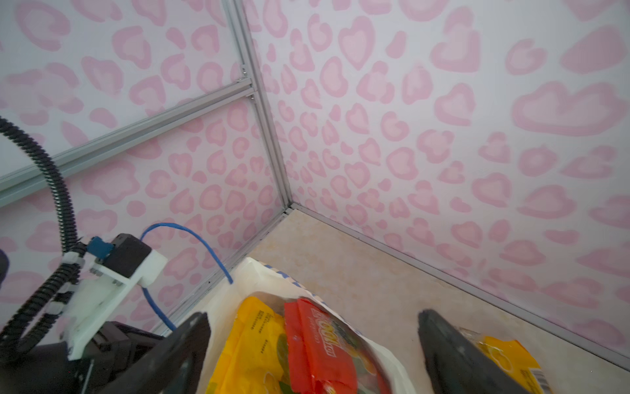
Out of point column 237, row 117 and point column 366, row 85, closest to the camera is point column 366, row 85.
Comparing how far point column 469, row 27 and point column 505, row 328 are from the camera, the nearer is point column 469, row 27.
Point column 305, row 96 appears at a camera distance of 21 in.
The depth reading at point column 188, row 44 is 18 in.
